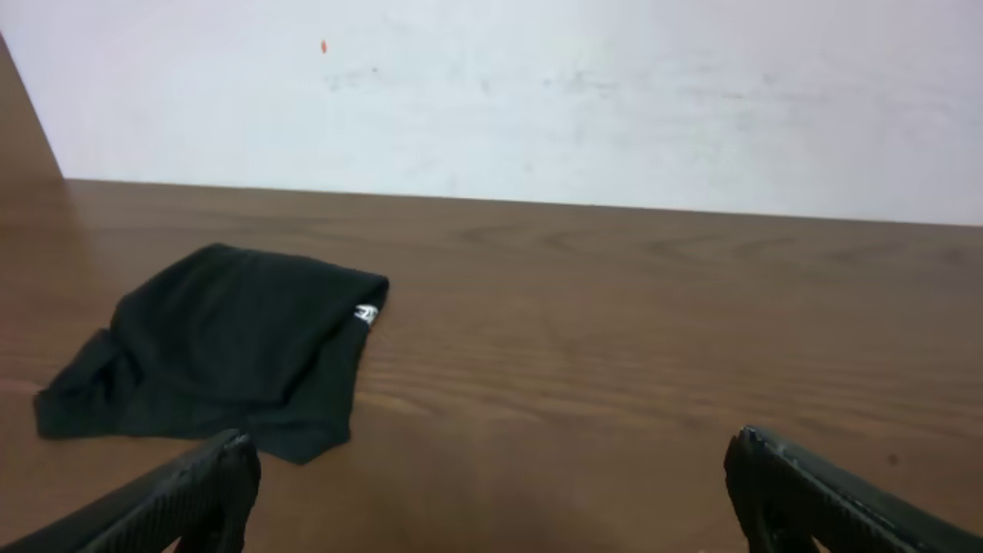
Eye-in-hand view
- left or right for the small white label
(1) left
(2) right
- 1
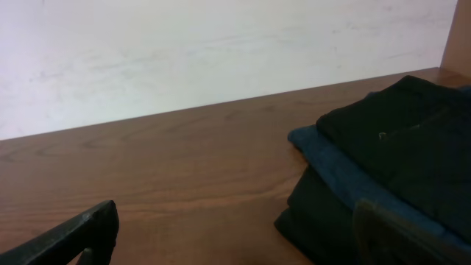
- left or right for the dark cloth seen at <314, 223>
(1) left
(2) right
- 2
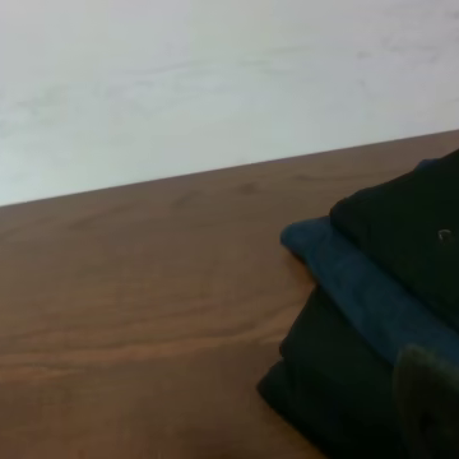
- left or right for the dark cloth seen at <327, 386>
(1) right
(2) left
- 1
